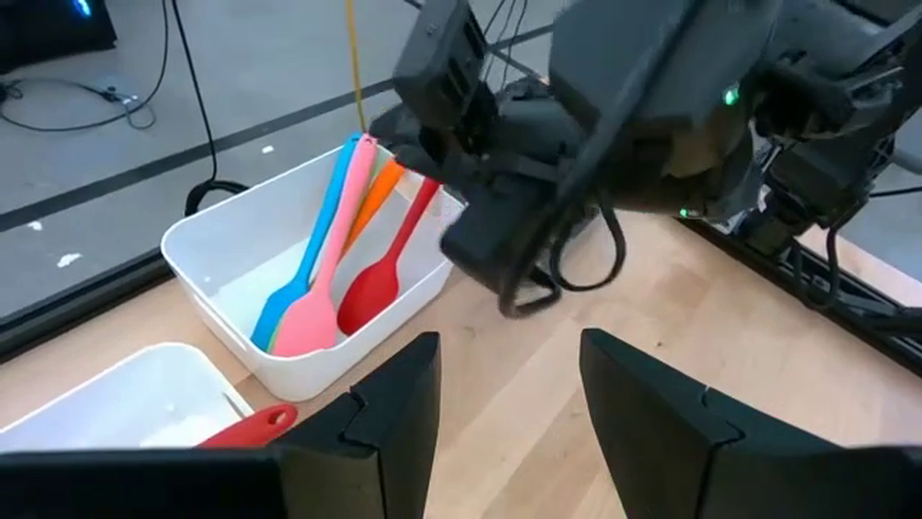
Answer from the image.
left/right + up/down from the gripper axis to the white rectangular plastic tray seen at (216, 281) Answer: 21 centimetres left and 8 centimetres down.
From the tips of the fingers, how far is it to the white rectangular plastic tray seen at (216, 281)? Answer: About 33 centimetres.
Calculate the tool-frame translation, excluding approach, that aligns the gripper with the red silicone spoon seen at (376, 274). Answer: 8 centimetres left and 8 centimetres down.
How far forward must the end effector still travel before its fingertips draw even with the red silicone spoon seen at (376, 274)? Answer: About 26 centimetres.
